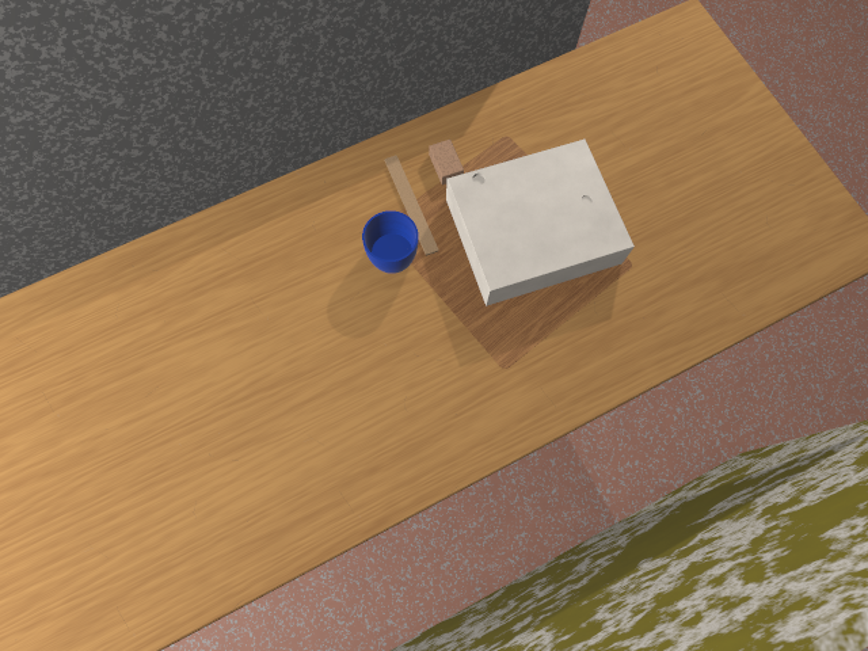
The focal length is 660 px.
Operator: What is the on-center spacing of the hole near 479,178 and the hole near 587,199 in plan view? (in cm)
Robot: approximately 16 cm
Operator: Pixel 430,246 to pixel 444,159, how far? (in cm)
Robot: approximately 14 cm
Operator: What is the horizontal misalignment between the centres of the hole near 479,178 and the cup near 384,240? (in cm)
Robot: approximately 16 cm
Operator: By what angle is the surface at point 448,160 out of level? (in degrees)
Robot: approximately 0 deg
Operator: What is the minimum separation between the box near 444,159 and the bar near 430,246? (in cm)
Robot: approximately 5 cm
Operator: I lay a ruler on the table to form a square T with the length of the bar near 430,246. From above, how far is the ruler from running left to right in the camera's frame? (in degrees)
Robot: approximately 24 deg
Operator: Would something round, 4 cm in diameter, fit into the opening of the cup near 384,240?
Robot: yes
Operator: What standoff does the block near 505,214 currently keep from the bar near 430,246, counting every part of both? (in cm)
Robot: approximately 4 cm
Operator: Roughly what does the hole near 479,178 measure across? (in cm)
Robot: approximately 2 cm
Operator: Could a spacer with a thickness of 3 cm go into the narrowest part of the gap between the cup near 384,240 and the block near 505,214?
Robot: yes
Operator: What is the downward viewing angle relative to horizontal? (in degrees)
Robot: approximately 72 deg
